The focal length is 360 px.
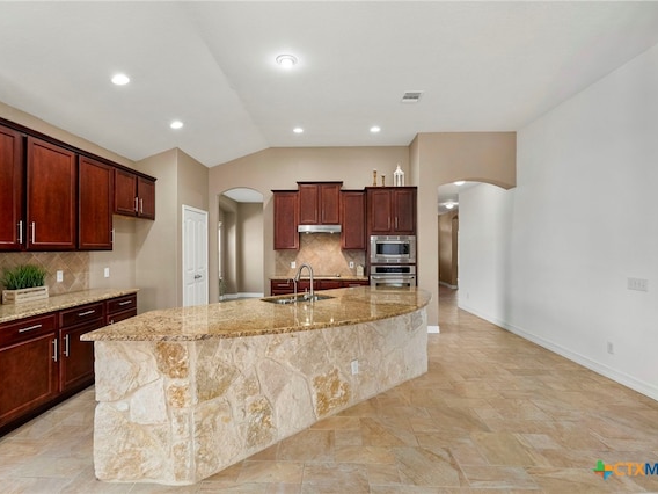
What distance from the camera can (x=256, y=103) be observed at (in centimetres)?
444

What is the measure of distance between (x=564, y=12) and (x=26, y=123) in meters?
4.77

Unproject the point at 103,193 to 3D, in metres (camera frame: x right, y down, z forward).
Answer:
(-2.52, -0.60, 3.92)

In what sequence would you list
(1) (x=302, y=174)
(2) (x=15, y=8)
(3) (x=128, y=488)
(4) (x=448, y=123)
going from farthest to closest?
(1) (x=302, y=174) → (4) (x=448, y=123) → (2) (x=15, y=8) → (3) (x=128, y=488)

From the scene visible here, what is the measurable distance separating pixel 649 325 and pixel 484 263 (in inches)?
135

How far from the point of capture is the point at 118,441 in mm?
2025

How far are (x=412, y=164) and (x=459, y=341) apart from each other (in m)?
2.90

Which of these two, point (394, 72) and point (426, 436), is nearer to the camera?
point (426, 436)

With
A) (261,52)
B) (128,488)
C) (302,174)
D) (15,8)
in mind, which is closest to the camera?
(128,488)

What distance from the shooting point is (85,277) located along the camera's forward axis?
4.11 meters

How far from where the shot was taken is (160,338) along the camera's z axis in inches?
73.5

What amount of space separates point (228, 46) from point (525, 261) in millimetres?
4758

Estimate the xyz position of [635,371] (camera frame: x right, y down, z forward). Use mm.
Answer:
(2903, 1181, 3440)

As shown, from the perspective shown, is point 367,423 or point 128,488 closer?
point 128,488

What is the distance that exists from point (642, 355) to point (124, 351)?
4.32m

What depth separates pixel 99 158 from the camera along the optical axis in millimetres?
3821

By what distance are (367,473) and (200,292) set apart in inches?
176

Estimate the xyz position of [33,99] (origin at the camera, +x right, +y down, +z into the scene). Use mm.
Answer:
(-2706, -1350, 3185)

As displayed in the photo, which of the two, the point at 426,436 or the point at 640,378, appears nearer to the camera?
the point at 426,436

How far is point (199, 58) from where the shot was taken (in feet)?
10.9

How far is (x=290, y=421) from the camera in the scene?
2.52 meters

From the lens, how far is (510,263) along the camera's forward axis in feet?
18.7

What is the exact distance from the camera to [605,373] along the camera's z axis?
3770mm
